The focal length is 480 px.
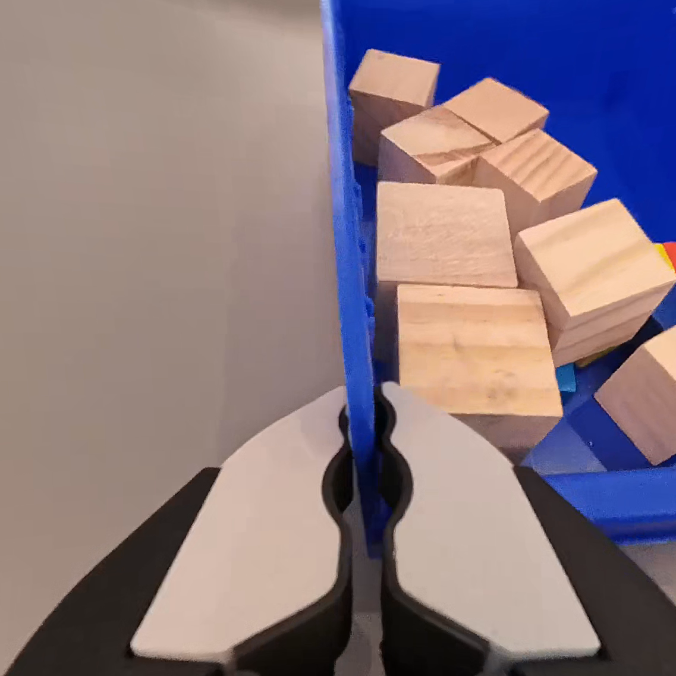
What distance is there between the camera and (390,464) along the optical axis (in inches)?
3.76

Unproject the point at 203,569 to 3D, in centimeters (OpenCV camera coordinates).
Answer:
(-2.1, 3.6, 7.0)

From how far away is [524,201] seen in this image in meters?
0.220

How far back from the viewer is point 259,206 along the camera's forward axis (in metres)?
0.272

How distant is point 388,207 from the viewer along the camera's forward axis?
0.640 feet

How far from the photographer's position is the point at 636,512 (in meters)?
0.121

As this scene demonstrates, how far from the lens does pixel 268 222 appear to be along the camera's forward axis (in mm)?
264

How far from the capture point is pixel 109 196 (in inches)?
10.82

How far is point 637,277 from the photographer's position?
170 millimetres

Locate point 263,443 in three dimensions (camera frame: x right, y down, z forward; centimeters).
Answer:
(-1.5, 2.3, 10.1)

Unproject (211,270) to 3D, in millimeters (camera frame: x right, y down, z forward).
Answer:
(-59, -28, 245)

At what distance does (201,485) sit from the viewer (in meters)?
0.089
